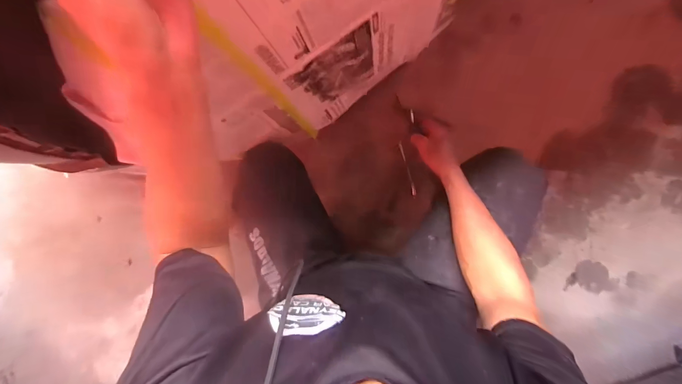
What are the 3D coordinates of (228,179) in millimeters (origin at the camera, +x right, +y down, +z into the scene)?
(-252, -28, 676)

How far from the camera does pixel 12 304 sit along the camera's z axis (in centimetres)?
101.5

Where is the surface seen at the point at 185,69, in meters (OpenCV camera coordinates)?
(-0.125, -0.098, 0.243)

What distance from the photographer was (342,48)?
514 millimetres

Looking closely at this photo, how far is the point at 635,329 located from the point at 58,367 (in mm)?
1720

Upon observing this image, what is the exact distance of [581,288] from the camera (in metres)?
0.804

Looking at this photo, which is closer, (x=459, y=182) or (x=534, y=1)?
(x=459, y=182)

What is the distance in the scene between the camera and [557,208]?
2.710ft

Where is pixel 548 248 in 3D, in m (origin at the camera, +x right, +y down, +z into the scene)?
(0.573, 0.155, 0.836)

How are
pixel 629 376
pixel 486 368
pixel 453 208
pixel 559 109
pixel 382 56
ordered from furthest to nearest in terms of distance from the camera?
pixel 559 109
pixel 629 376
pixel 382 56
pixel 453 208
pixel 486 368

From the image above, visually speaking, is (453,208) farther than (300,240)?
No

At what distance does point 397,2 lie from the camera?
1.565 feet

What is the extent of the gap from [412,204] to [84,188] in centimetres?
106.6

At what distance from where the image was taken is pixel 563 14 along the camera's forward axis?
958mm

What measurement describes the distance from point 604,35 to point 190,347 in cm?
121.0

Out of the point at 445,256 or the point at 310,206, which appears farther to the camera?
the point at 310,206

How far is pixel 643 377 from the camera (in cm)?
66.2

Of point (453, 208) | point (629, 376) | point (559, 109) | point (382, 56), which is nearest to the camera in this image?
point (453, 208)

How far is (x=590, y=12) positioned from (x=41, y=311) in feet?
6.541

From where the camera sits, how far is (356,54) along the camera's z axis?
55.8 centimetres

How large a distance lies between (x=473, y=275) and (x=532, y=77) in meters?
0.908

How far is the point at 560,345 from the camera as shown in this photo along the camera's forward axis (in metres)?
0.353

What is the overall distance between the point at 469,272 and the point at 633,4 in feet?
2.950
